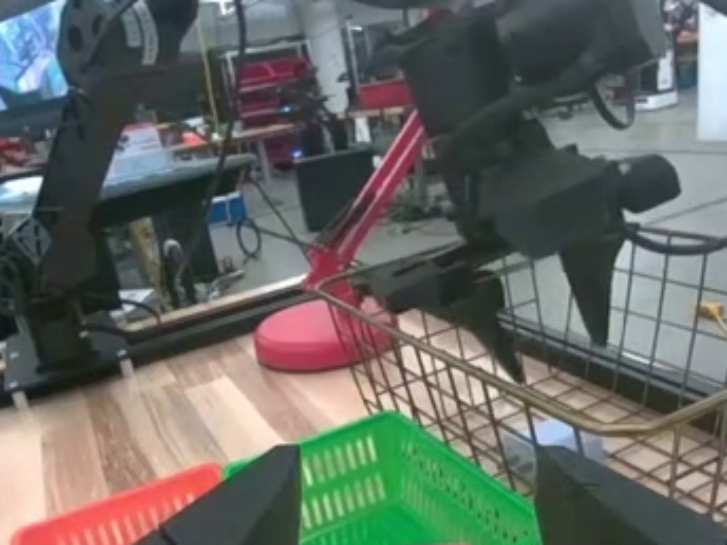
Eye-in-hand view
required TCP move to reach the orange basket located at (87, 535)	Left 15.3 cm / down 16.2 cm / forward 21.0 cm.
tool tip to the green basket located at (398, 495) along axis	26.4 cm.
